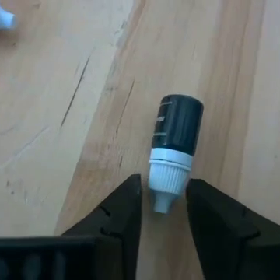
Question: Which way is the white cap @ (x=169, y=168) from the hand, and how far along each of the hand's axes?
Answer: Right: 0.0 centimetres, then up: 1.2 centimetres, then back: 0.7 centimetres.

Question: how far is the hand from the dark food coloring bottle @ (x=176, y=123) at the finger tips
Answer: ~2.8 centimetres.

